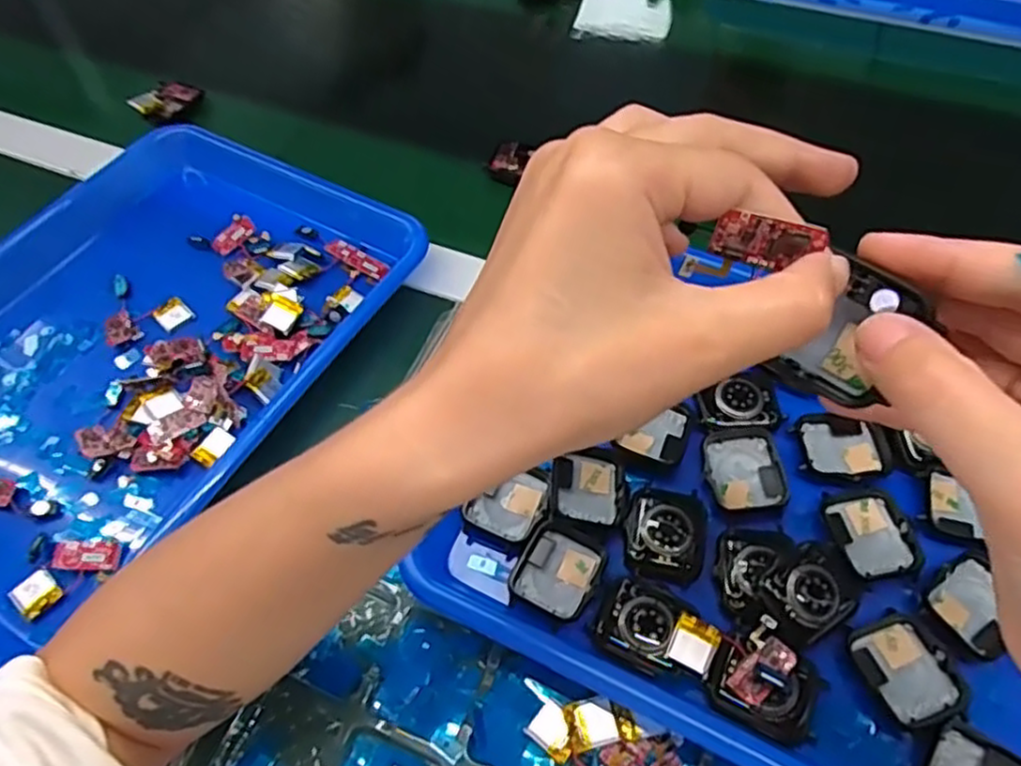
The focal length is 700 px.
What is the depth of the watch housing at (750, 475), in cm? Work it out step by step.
Edge pixels: (703, 469), (783, 470)
Actual span ≈ 3.9 cm
Apparent span = √((783 - 703)² + (470 - 469)²) = 80 px
Depth = focal length × actual span / apparent span = 700 × 3.9 / 80 = 34.1 cm
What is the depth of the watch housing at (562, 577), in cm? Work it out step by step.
Edge pixels: (581, 532), (538, 609)
Actual span ≈ 4.1 cm
Apparent span = √((581 - 538)² + (609 - 532)²) = 88 px
Depth = focal length × actual span / apparent span = 700 × 4.1 / 88 = 32.6 cm
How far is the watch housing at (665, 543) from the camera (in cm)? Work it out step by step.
Edge pixels: (664, 490), (664, 581)
Actual span ≈ 4.3 cm
Apparent span = 581 - 490 = 91 px
Depth = focal length × actual span / apparent span = 700 × 4.3 / 91 = 33.1 cm
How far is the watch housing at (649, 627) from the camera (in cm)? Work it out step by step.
Edge pixels: (592, 629), (676, 668)
Actual span ≈ 4.1 cm
Apparent span = √((676 - 592)² + (668 - 629)²) = 93 px
Depth = focal length × actual span / apparent span = 700 × 4.1 / 93 = 30.9 cm
